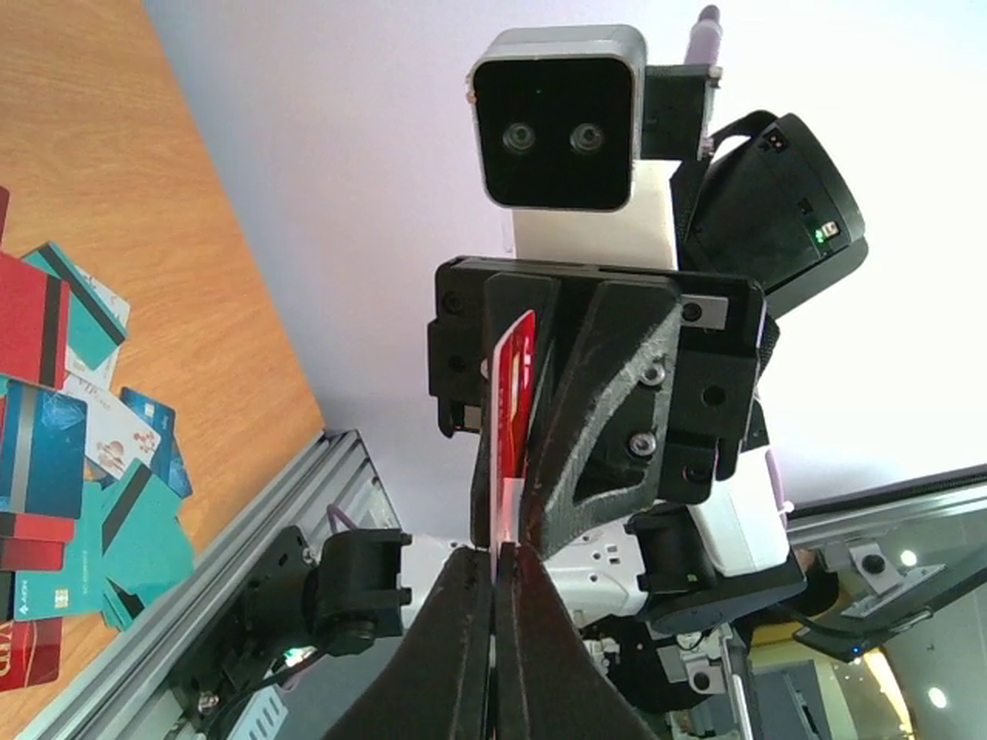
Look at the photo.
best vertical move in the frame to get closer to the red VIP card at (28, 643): down
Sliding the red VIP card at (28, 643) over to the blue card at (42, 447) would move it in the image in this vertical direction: up.
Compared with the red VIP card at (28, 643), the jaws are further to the right in the image.
